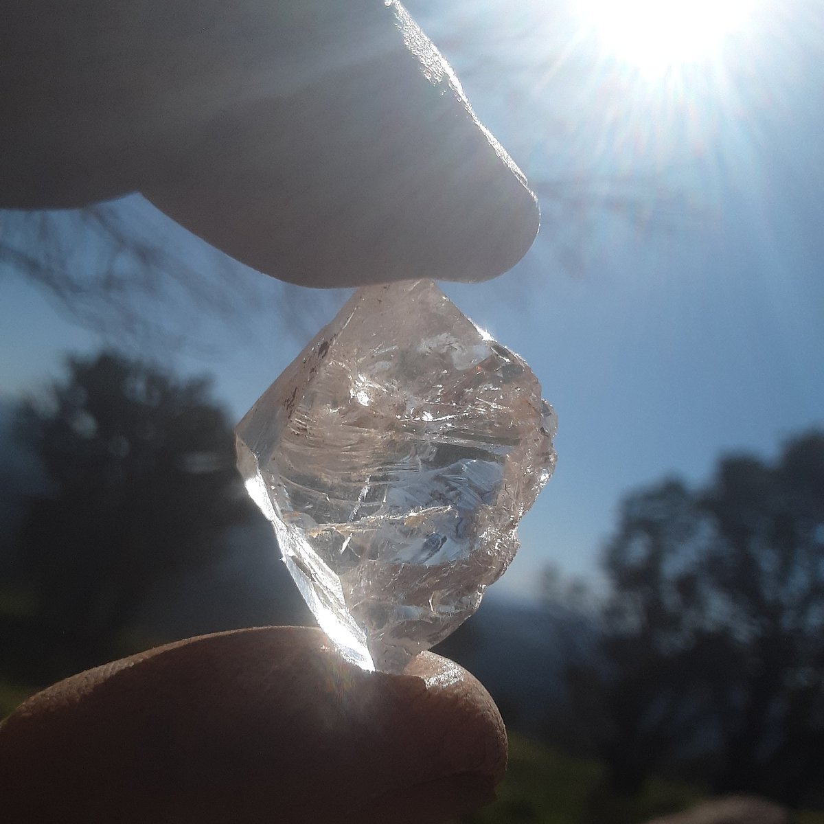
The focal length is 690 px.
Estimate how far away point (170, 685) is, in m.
0.057
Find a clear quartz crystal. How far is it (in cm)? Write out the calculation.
Position in the image: (399, 469)
Edges: (372, 667), (421, 281)
Size in pixels = √((421 − 372)² + (667 − 281)²) = 389 px
Real size ≈ 3.4 cm
Depth = focal length × real size / size in pixels = 690 × 3.4 / 389 = 6.0 cm
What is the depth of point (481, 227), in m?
0.049
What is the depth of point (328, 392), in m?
0.059
